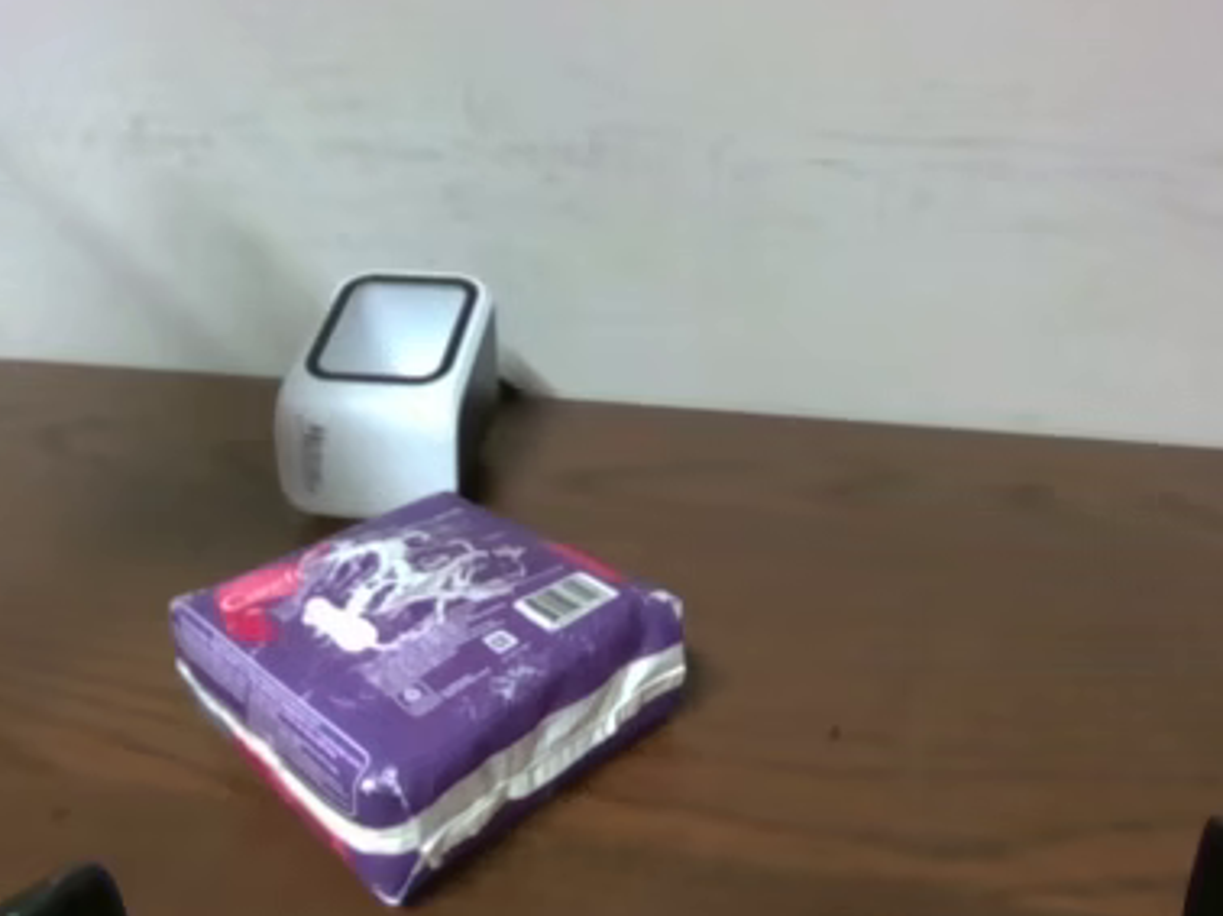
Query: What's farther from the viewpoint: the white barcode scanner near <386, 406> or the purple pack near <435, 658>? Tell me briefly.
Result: The white barcode scanner, by depth.
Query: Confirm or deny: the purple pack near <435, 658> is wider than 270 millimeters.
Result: no
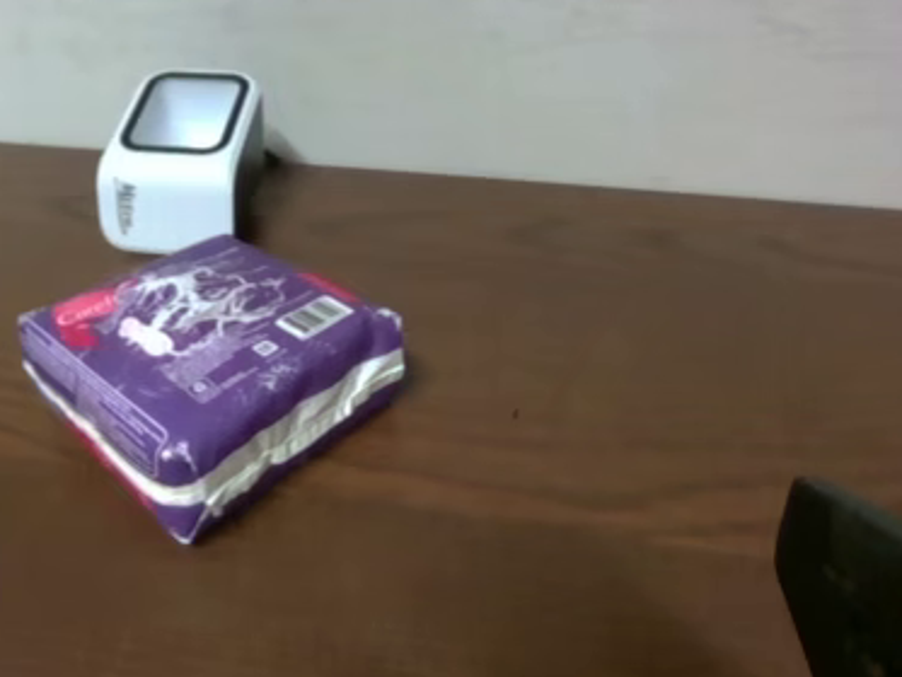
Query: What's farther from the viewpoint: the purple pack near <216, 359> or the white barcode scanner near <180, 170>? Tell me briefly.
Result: The white barcode scanner, by depth.
